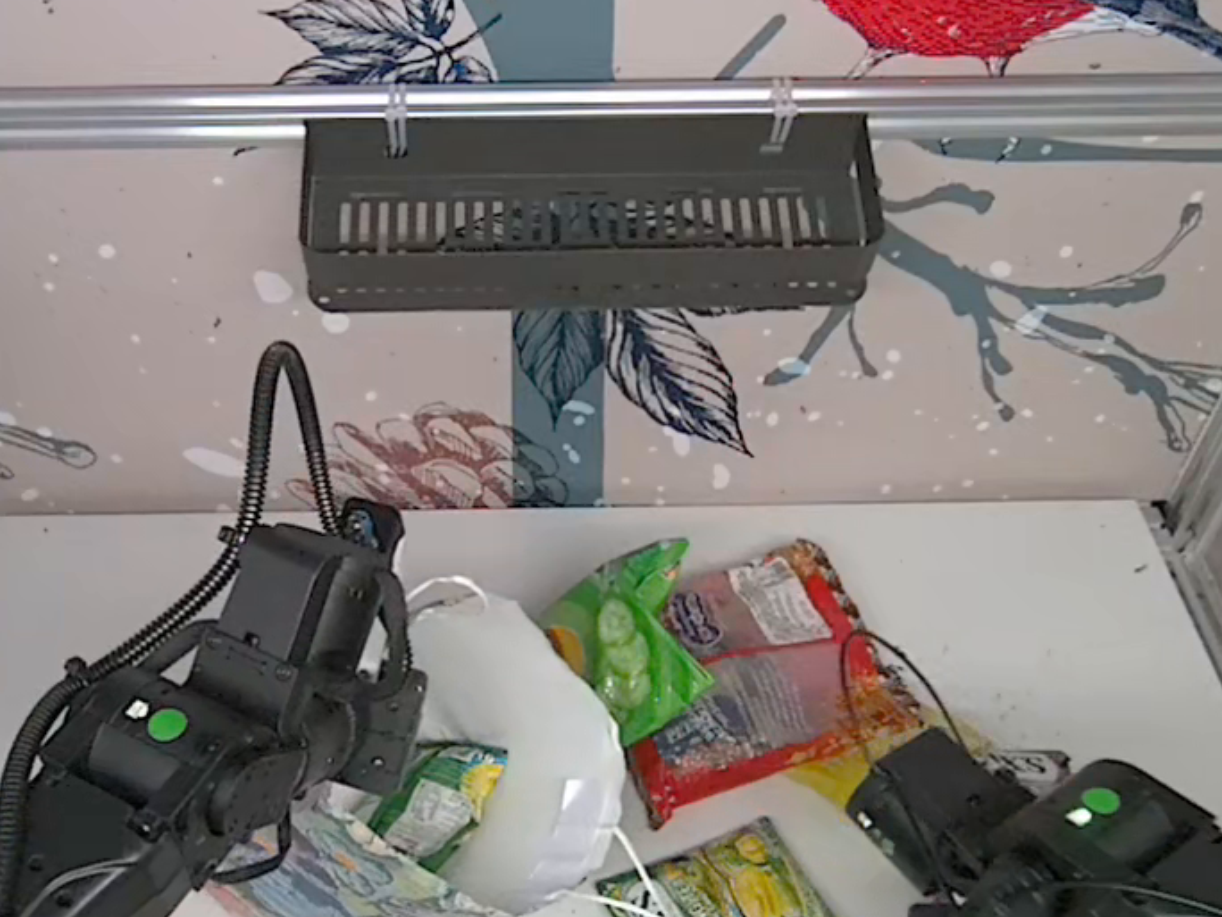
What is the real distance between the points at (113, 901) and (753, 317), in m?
0.816
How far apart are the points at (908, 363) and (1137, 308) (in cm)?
18.9
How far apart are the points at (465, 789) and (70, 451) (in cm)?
54.2
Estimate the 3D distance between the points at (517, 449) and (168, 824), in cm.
78.9
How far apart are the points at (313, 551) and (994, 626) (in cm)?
76.7
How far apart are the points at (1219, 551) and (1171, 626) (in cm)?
14.8
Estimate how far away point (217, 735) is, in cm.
51.3
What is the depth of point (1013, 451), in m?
1.221
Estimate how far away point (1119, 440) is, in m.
1.215
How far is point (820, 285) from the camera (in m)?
0.931
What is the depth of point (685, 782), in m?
1.004
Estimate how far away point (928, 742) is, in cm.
64.9
